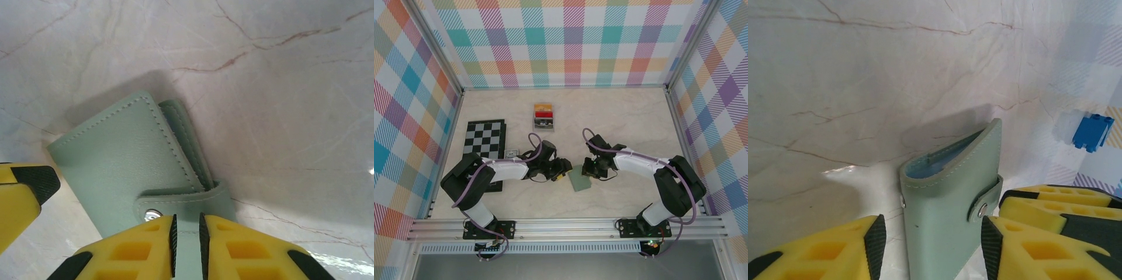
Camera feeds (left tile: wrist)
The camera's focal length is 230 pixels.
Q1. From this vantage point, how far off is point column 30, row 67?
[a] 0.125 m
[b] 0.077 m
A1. a

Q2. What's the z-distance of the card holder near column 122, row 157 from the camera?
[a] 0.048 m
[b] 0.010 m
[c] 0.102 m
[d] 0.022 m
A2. c

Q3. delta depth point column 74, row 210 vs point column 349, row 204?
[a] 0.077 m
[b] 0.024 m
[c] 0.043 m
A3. a

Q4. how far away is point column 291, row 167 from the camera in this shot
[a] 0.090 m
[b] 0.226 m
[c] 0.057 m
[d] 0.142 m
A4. a

